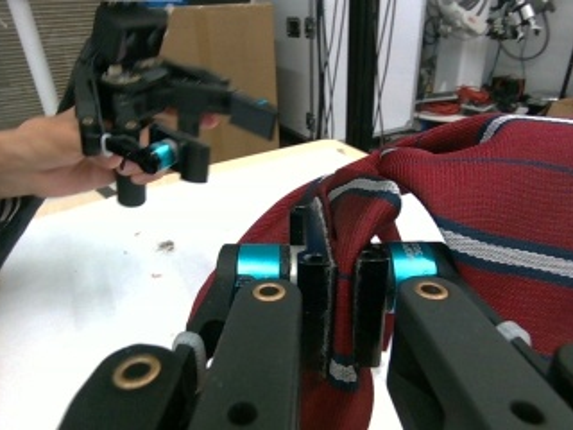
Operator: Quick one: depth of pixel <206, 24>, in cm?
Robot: 176.4
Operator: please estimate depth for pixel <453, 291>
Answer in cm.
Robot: 6.9
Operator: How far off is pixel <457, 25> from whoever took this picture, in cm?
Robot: 250.3
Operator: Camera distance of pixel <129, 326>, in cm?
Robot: 33.7
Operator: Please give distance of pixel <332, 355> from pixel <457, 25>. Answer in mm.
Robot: 2932
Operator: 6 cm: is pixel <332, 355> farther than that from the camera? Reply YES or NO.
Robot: YES
